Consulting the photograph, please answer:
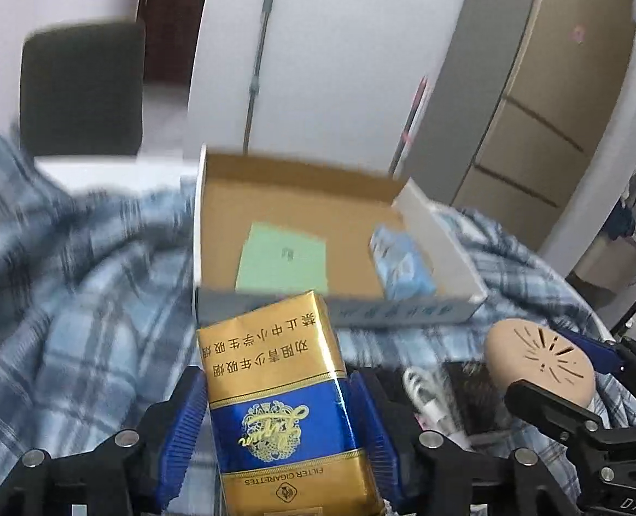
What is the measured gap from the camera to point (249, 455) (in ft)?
0.316

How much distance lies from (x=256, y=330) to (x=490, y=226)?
479 mm

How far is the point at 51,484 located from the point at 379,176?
38.6cm

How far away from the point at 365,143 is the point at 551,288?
3.864ft

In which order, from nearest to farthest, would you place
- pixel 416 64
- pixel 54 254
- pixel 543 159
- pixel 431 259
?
pixel 54 254 < pixel 431 259 < pixel 543 159 < pixel 416 64

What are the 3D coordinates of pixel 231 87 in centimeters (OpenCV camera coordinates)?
(-31.4, -67.1, 115.4)

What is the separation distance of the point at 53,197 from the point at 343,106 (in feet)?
4.137

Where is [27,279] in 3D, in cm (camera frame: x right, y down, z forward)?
(-18.5, 0.9, 15.5)

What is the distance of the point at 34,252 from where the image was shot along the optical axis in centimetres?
15.5

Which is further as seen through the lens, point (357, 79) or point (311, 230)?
point (357, 79)

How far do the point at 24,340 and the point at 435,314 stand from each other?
0.288 m

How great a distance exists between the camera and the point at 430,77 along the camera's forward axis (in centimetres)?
120.4

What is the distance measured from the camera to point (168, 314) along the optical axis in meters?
0.207

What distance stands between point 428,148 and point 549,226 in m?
0.592

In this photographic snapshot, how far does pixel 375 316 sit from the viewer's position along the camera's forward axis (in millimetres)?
239

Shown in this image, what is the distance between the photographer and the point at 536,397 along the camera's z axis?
122mm

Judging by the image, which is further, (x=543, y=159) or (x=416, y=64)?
(x=416, y=64)

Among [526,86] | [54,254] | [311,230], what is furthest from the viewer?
[526,86]

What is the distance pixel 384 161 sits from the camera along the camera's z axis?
56.93 inches

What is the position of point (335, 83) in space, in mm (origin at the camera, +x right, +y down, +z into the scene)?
(85, -689, 1203)

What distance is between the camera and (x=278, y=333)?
0.114 m

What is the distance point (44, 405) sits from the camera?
4.81 inches

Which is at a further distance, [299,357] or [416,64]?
[416,64]
